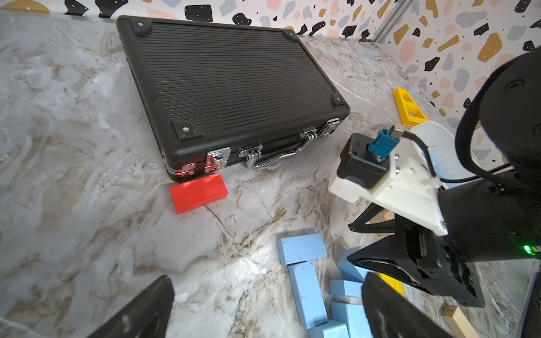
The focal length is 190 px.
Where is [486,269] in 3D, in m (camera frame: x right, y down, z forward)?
(0.418, 0.166, 0.361)

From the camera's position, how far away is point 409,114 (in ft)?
1.726

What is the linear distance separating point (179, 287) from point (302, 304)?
0.431 feet

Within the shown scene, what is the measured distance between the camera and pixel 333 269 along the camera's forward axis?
0.257 metres

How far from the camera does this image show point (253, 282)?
0.216 metres

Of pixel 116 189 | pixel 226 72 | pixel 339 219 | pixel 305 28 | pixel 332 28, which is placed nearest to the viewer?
pixel 116 189

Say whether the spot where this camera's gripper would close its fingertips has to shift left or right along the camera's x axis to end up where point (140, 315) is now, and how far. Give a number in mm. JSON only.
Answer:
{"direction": "left", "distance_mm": 47}

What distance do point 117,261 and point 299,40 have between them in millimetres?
419

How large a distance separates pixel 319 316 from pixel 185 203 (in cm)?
19.0

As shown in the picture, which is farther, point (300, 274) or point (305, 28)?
point (305, 28)

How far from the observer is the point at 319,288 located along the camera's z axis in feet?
0.735

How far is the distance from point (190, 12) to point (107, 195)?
0.376m

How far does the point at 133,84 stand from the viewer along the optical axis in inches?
10.79

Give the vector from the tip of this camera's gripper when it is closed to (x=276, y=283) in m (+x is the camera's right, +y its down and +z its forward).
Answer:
(0.011, 0.069, 0.129)

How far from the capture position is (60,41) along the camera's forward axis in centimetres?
26.4

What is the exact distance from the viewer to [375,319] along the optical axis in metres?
0.083

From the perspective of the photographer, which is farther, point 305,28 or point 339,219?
point 305,28

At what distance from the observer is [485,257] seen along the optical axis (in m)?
0.139

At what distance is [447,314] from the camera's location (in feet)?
0.910

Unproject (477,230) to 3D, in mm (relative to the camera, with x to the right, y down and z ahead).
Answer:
(150, 37, 136)

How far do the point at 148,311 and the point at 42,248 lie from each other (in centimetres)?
18.2

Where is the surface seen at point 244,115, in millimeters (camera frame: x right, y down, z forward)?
(-28, -70, 235)

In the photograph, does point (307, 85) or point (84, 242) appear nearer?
point (84, 242)

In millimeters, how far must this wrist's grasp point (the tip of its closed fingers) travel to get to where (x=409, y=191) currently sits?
129

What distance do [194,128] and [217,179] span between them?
66 millimetres

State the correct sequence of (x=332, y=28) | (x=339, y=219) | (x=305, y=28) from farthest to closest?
(x=332, y=28) → (x=305, y=28) → (x=339, y=219)

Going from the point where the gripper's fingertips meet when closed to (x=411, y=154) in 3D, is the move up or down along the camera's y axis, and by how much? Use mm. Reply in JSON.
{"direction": "up", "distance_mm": 66}
